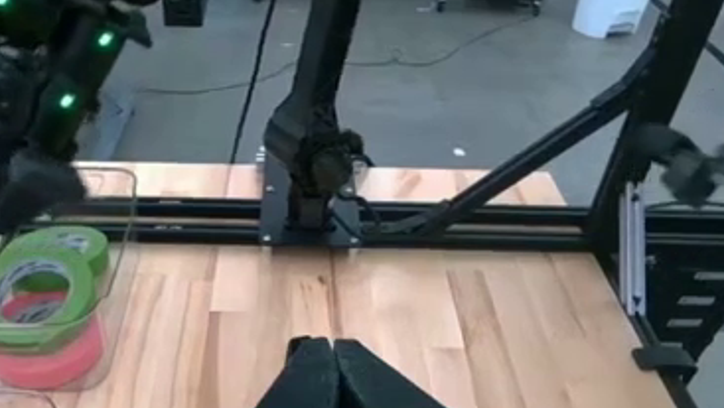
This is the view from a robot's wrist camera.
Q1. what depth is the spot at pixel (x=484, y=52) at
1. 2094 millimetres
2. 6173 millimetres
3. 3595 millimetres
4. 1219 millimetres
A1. 3

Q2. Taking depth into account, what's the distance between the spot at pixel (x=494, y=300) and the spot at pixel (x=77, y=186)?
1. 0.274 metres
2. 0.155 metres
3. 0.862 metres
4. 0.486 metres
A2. 4

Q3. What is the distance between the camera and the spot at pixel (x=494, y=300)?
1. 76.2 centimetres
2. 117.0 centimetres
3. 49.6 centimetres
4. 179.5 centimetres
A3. 1

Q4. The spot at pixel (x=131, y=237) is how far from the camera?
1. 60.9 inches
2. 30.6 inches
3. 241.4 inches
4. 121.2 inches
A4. 2

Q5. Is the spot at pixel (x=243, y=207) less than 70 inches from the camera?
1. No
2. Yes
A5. 2

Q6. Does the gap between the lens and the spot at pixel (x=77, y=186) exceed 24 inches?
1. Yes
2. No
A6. 2

